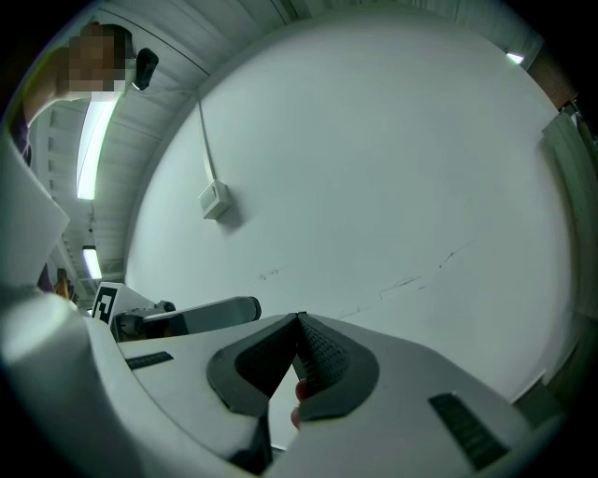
From the camera's point of view, which is nearer: the spot at pixel (367, 293) or the spot at pixel (183, 301)?
spot at pixel (367, 293)
Please report the distance between the lens and the spot at pixel (171, 187). I need it in cm. Number only.
58.6
How do the spot at pixel (391, 291) and the spot at pixel (249, 159) compare, which is closer to the camera?
spot at pixel (391, 291)
How far does the camera sit from the spot at pixel (277, 268), in cm? Number only.
32.9
What distance separates the spot at pixel (424, 175) from the camera, in cm? Number only.
21.7
